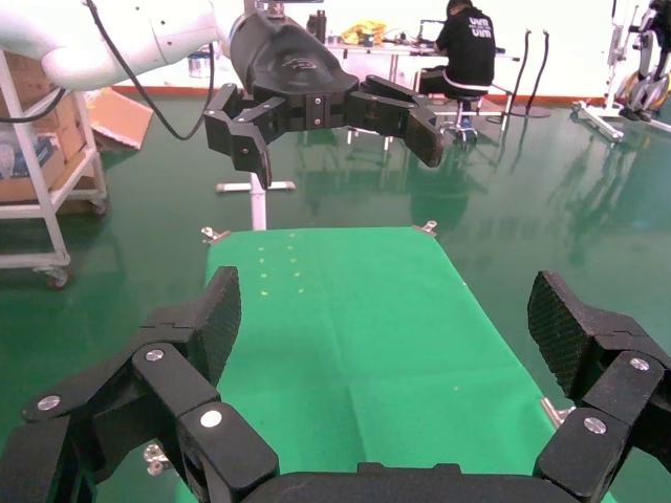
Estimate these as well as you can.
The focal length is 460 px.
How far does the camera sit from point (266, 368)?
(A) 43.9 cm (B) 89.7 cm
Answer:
(B)
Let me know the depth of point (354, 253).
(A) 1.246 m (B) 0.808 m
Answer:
(A)
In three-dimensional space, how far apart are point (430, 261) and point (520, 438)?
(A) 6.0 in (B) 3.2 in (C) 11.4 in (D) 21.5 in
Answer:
(D)
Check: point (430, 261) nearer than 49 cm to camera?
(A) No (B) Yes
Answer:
(A)
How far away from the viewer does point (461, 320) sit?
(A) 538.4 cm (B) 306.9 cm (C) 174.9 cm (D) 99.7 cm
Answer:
(D)
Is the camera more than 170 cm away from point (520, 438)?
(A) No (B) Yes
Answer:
(A)
